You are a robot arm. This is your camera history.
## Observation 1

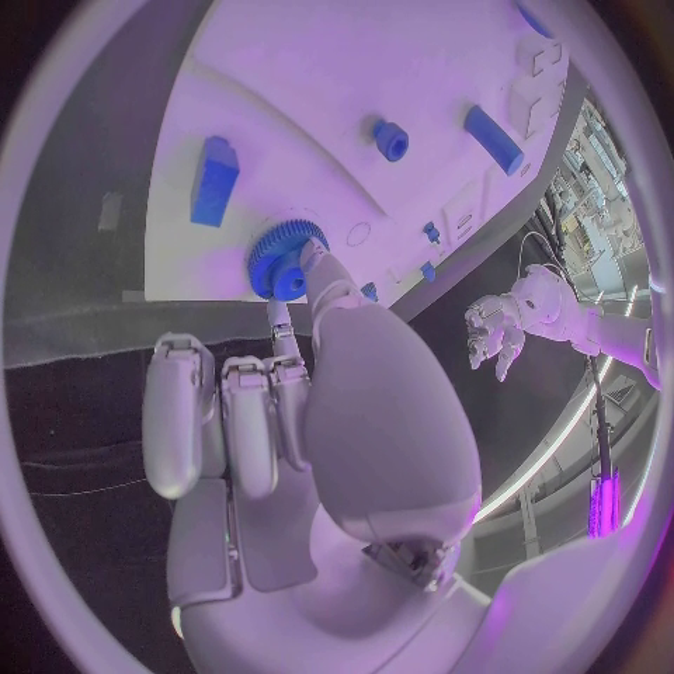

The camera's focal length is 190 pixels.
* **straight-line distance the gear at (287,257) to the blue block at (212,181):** 6.9 centimetres
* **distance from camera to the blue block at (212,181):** 4.7 centimetres
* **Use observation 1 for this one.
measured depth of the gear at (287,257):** 11.6 centimetres
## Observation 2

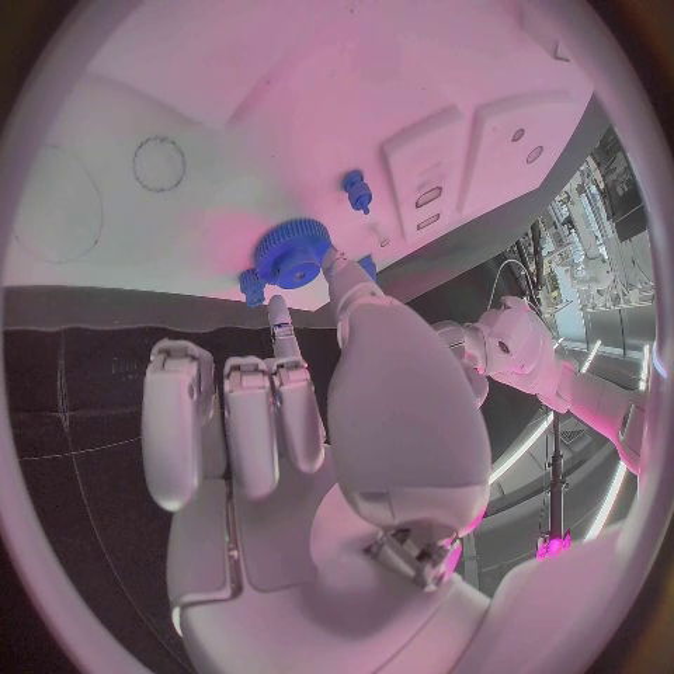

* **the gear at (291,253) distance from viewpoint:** 12.2 centimetres
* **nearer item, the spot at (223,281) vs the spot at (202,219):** the spot at (202,219)
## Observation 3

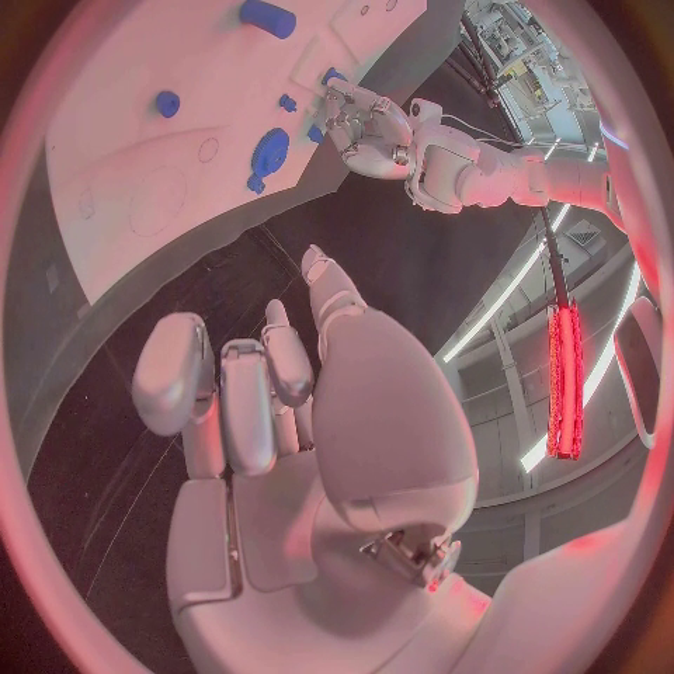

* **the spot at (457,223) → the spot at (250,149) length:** 109.9 centimetres
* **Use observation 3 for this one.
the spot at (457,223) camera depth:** 84.7 centimetres
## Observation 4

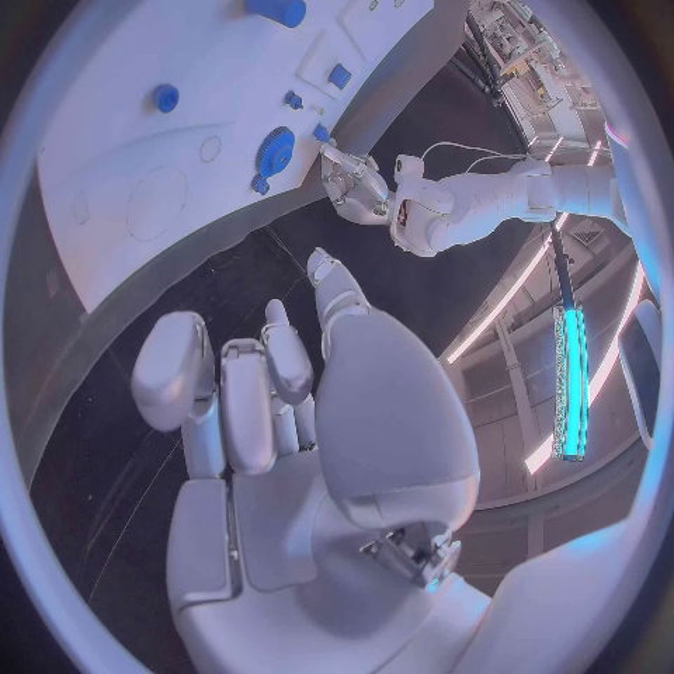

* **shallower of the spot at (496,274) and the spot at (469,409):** the spot at (496,274)
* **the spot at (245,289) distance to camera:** 72.2 centimetres
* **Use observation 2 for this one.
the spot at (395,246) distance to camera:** 20.5 centimetres
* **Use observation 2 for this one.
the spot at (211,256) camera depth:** 10.9 centimetres
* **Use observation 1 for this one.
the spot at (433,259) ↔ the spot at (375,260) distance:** 15.2 centimetres
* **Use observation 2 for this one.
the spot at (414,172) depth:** 9.7 centimetres
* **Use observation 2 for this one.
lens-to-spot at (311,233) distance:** 11.7 centimetres
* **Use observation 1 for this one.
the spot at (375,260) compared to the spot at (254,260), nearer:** the spot at (254,260)
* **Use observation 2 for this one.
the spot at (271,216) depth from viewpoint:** 10.5 centimetres
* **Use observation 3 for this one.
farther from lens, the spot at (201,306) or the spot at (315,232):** the spot at (315,232)
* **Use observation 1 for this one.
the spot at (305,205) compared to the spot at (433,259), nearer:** the spot at (305,205)
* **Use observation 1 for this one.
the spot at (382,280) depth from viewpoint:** 25.6 centimetres
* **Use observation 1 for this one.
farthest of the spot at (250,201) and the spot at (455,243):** the spot at (455,243)
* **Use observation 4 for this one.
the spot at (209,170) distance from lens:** 13.7 centimetres
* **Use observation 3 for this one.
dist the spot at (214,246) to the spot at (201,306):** 47.2 centimetres
